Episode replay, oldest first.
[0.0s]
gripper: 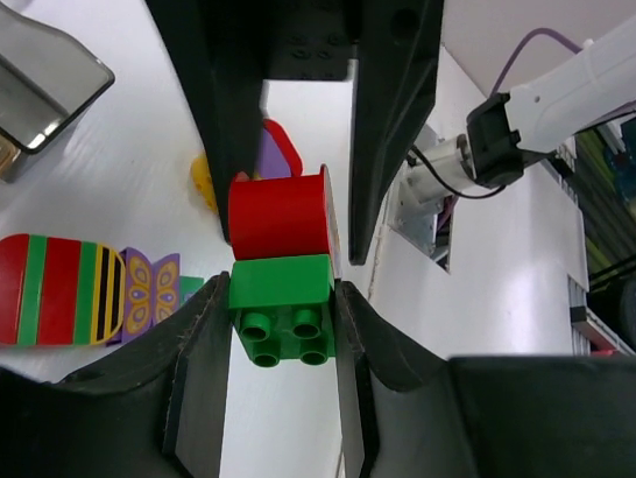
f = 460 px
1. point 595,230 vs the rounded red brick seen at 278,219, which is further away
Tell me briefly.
Point 595,230 is the more distant one.
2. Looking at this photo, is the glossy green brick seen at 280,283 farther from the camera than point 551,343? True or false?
false
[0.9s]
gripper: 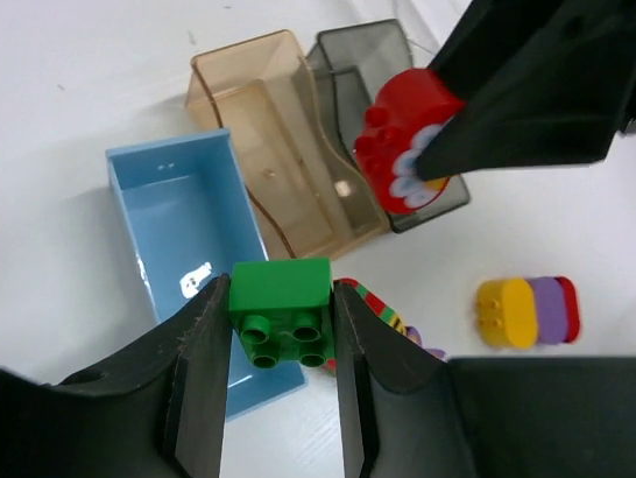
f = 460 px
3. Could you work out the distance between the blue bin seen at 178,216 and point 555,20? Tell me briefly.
Best guess: 10.2 inches.
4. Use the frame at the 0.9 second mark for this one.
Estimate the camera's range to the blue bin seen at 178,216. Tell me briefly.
Maybe 13.0 inches.
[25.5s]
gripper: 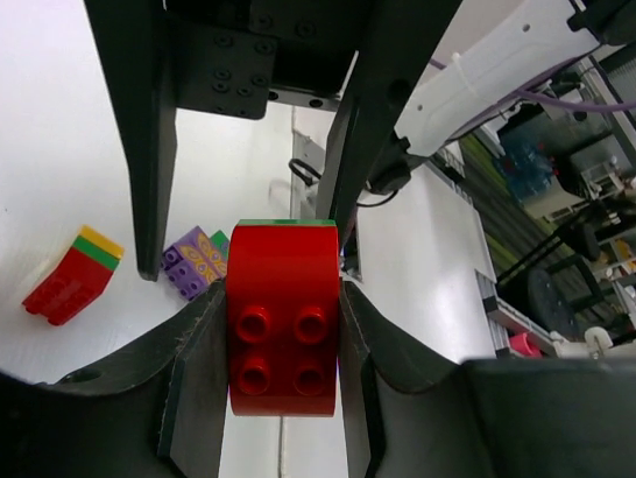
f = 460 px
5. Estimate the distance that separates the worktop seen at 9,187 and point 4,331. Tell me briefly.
4.3 inches
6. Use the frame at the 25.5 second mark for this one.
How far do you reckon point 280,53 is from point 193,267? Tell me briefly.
Around 9.9 inches, point to point.
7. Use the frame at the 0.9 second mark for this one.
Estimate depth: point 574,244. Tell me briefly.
Close to 19.6 inches.
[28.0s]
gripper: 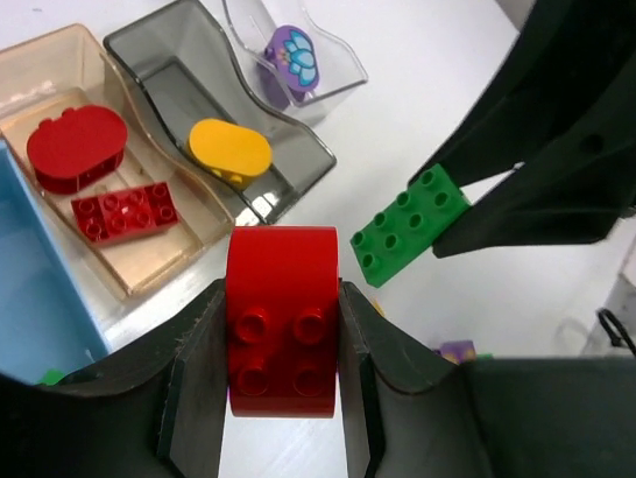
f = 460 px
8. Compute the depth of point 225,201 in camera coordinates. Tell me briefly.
Close to 12.1 inches.
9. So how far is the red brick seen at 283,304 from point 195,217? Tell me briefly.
About 9.2 inches, straight-line.
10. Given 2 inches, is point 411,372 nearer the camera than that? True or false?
false
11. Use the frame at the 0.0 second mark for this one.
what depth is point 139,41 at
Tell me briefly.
Its depth is about 14.9 inches.
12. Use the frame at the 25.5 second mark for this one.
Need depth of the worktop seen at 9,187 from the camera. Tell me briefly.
I'd estimate 13.0 inches.
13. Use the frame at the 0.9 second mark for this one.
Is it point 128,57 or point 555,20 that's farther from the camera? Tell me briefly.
My answer is point 128,57.
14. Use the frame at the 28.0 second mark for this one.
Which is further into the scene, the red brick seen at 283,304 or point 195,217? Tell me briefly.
That would be point 195,217.
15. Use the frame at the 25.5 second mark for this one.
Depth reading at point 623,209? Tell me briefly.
163.2 inches from the camera.
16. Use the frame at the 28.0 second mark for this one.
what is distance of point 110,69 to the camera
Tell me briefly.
Depth: 11.2 inches.
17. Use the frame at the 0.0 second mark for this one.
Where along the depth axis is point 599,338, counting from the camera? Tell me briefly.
It's roughly 34.3 inches from the lens.
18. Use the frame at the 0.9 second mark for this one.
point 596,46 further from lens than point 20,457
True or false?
true
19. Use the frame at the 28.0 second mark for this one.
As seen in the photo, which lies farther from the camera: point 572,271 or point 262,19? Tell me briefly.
Point 572,271 is deeper.
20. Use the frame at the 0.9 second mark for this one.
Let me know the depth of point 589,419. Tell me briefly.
It's 1.3 inches away.
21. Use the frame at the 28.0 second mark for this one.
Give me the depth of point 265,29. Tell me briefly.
16.5 inches or so.
